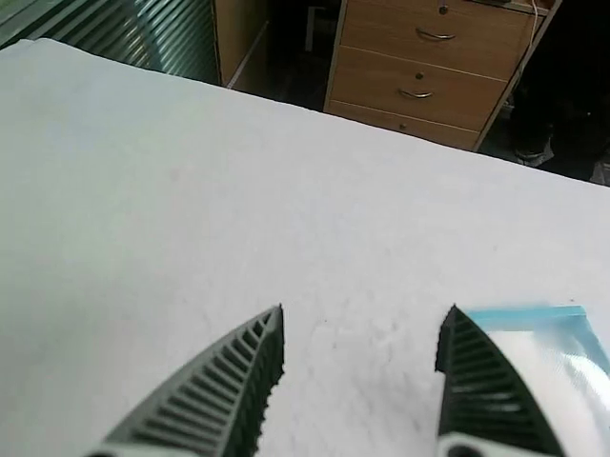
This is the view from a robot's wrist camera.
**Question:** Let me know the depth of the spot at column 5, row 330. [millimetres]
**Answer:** It's 348 millimetres away.

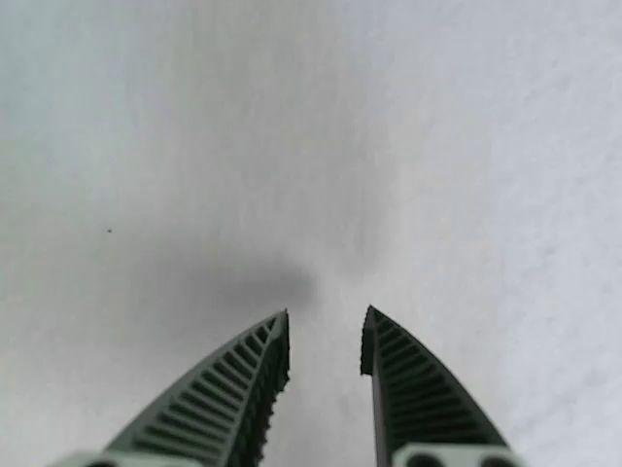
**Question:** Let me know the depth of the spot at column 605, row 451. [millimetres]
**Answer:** It's 142 millimetres away.

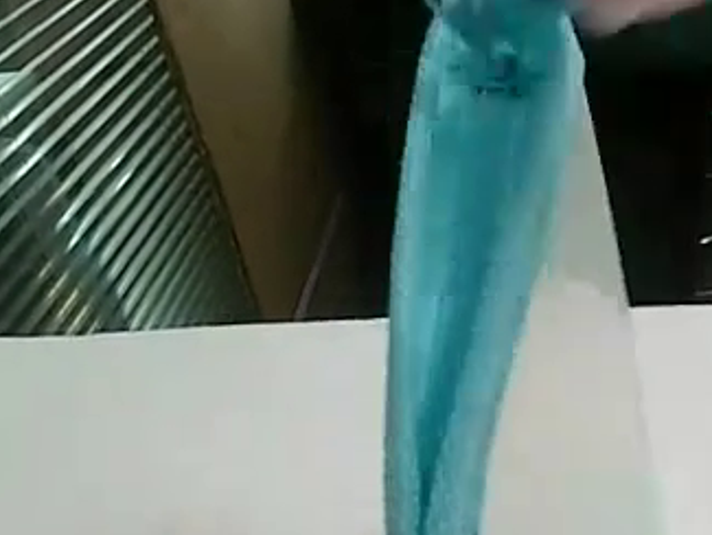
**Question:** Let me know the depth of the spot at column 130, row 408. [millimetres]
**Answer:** It's 555 millimetres away.

